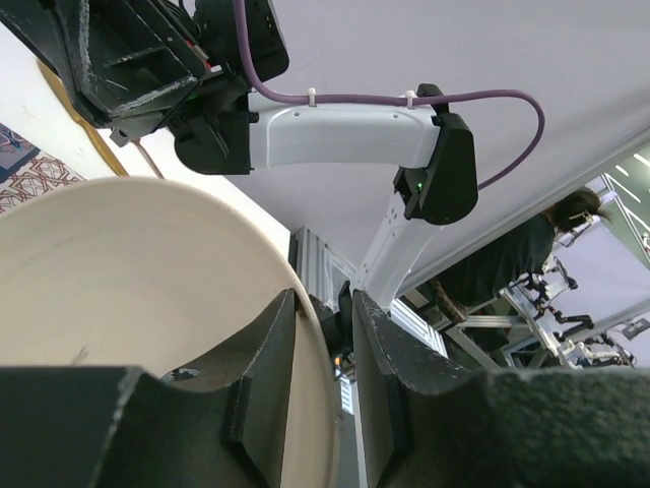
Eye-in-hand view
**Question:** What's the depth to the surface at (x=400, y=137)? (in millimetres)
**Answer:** 373 millimetres

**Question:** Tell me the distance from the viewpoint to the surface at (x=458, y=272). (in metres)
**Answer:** 2.095 metres

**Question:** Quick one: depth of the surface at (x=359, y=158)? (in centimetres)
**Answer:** 38.7 centimetres

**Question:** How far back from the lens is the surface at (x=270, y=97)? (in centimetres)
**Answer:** 34.3 centimetres

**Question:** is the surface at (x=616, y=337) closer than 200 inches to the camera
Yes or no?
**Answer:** yes

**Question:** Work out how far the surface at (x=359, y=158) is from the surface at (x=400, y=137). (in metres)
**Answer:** 0.044 metres

